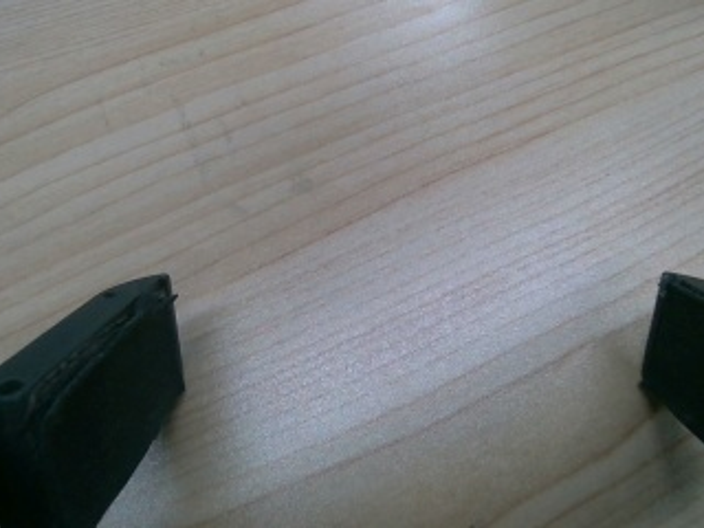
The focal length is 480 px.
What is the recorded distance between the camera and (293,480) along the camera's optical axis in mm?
90

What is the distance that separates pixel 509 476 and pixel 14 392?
3.15 inches

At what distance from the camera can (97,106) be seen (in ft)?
0.42

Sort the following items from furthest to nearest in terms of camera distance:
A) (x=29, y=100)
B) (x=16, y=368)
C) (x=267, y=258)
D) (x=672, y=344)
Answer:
(x=29, y=100) > (x=267, y=258) > (x=672, y=344) > (x=16, y=368)

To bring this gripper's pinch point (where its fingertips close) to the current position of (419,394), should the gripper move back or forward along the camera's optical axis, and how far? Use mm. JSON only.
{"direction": "back", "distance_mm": 18}

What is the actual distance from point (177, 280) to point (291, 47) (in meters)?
0.07

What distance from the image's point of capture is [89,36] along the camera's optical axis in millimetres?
139

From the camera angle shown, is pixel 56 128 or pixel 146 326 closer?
pixel 146 326

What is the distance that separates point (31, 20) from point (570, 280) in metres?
0.17

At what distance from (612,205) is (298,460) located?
0.299ft

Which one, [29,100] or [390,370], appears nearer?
[390,370]

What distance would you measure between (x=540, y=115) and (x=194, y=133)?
9.0 cm

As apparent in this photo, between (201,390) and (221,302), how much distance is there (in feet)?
0.06

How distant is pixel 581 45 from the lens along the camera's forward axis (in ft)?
0.44

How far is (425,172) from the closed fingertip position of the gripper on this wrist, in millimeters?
31

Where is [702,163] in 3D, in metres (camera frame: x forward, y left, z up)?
(0.116, -0.087, 0.025)

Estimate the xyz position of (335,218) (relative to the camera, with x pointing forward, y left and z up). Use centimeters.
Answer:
(11.3, 0.4, 1.1)

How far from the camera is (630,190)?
11.3 cm

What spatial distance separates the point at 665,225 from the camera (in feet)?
0.36

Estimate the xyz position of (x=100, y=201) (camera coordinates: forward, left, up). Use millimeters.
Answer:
(116, 61, 15)

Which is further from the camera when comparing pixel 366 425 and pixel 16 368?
pixel 366 425

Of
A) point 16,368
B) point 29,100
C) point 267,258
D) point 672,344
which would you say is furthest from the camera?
point 29,100

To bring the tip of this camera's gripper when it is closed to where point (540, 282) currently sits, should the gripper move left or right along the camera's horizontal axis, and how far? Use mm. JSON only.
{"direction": "right", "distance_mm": 30}

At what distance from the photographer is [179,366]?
3.71 inches

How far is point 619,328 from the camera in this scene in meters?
0.10

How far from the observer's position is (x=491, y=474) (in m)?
0.09

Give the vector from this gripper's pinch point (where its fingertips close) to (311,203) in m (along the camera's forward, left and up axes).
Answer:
(0.001, 0.021, 0.022)
